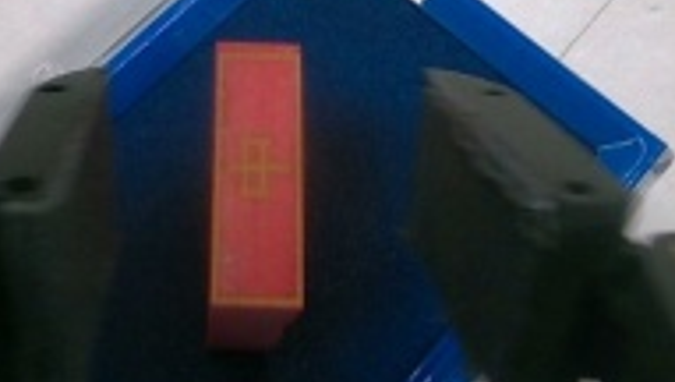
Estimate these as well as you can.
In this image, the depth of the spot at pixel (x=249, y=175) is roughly 9.9 centimetres.
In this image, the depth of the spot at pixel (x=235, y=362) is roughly 12.2 centimetres.
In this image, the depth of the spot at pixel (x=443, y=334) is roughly 12.9 centimetres.
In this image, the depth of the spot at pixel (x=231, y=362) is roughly 12.2 centimetres.
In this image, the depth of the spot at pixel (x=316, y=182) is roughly 13.4 centimetres.
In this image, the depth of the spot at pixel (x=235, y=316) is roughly 10.5 centimetres.
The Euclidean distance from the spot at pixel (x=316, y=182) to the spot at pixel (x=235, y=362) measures 3.4 centimetres.
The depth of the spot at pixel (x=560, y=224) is 7.7 centimetres.
